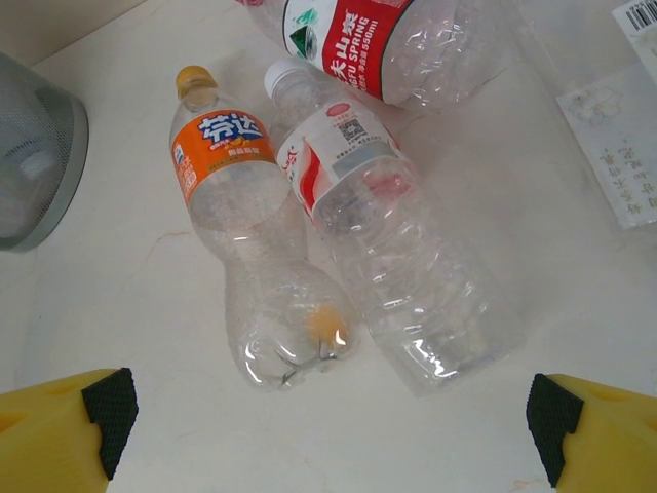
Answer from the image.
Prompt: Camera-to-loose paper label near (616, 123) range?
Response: 20.2 cm

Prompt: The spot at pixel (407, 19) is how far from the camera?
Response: 21.5 cm

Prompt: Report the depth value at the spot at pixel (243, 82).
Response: 35.0 cm

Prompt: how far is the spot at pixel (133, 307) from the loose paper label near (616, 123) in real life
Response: 37.6 cm

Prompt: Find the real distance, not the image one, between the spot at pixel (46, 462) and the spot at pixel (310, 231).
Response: 22.3 cm

